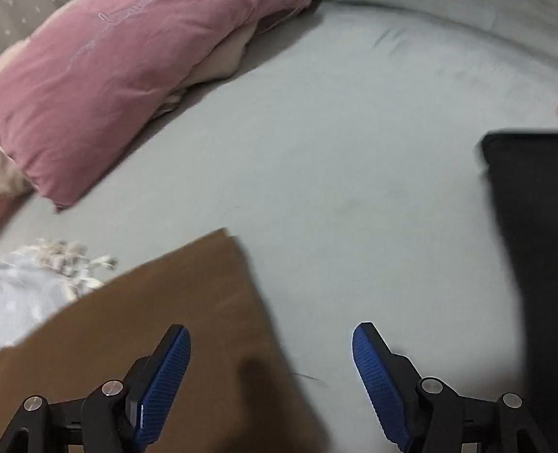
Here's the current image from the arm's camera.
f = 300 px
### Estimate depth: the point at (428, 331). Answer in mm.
153 mm.

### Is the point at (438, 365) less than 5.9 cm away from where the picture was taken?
No.

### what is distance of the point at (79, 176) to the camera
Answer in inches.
13.6 in.

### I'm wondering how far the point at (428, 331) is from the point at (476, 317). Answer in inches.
1.3 in.

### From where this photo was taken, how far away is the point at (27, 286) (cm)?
25.3 cm.

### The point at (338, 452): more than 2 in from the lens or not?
Yes.

